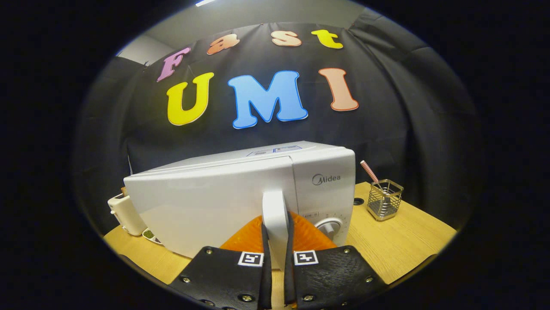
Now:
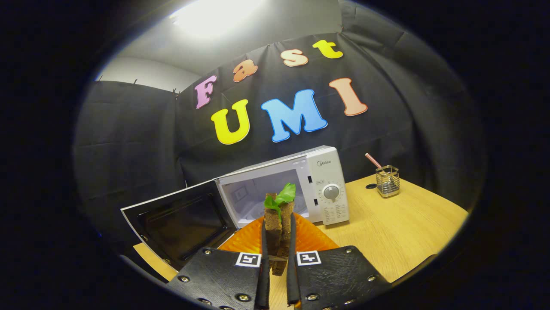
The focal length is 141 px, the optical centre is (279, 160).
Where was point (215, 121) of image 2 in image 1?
[170, 95]
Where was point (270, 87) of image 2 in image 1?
[246, 63]
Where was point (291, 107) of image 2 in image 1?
[266, 88]
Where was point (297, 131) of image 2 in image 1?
[267, 119]
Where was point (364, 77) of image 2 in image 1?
[361, 73]
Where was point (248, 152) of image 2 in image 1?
[200, 137]
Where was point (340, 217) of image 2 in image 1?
hidden
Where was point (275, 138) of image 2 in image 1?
[236, 124]
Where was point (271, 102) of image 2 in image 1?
[242, 79]
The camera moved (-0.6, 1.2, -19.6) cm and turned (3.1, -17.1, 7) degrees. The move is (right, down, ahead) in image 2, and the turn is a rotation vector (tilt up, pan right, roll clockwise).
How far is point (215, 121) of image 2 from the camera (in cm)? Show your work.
Same point in image 1: (170, 95)
Lens distortion: too large to triangulate
Depth by eye ≈ 92.0 cm
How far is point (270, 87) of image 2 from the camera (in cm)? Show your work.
Same point in image 1: (246, 63)
Lens distortion: too large to triangulate
Depth by eye ≈ 79.7 cm
